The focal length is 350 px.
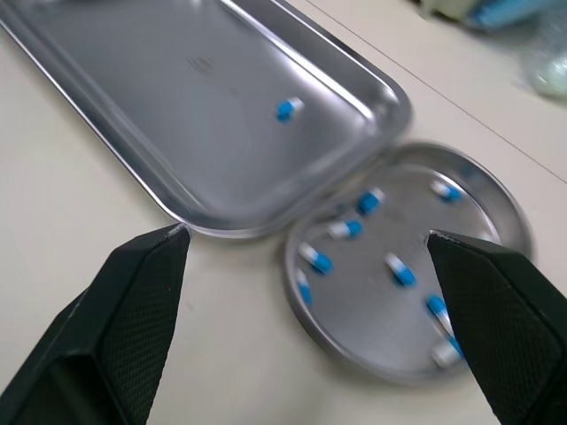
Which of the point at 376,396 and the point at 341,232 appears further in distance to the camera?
the point at 341,232

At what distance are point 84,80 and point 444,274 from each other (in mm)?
259

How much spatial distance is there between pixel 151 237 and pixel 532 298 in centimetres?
8.0

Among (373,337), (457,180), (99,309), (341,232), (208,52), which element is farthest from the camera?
(208,52)

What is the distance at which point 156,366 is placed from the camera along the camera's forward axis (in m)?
0.076

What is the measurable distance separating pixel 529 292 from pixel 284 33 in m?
0.300

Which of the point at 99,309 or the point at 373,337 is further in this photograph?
the point at 373,337

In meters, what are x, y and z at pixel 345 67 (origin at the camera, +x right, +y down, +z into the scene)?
(0.050, -0.122, 0.285)

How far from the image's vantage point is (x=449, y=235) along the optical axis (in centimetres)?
9.2

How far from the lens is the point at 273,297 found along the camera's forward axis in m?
0.182

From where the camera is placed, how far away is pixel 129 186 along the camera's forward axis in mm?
201

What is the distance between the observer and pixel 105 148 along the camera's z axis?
21.1cm

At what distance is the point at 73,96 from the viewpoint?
211 millimetres

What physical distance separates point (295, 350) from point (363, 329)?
3.9cm

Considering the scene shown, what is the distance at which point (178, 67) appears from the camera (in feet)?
0.886

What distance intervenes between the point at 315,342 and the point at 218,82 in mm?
206

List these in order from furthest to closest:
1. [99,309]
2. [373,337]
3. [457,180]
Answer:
1. [457,180]
2. [373,337]
3. [99,309]

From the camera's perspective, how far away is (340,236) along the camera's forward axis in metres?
0.211

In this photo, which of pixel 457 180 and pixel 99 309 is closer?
pixel 99 309

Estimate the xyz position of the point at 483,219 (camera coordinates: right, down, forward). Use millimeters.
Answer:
(139, 3, 240)

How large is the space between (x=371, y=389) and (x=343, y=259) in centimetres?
6.9

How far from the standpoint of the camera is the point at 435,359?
0.567 ft

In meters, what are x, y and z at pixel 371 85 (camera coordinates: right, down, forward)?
(0.071, -0.104, 0.278)
